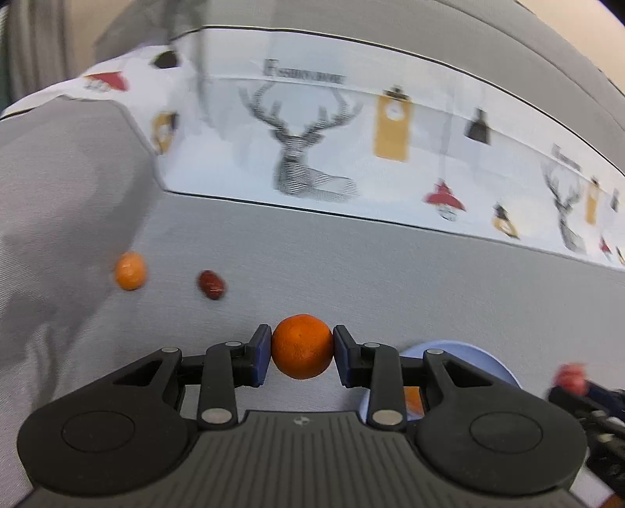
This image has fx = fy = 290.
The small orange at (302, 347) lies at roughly 13.7 cm from the camera.
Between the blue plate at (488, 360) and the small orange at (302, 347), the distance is 22.6 cm.
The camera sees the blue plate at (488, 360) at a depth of 24.1 cm.
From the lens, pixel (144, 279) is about 27.4 cm away.
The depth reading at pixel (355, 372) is 9.8 cm.
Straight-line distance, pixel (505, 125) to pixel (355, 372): 56.4 cm.
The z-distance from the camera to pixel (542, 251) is 41.7 cm.
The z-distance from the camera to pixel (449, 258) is 36.3 cm.
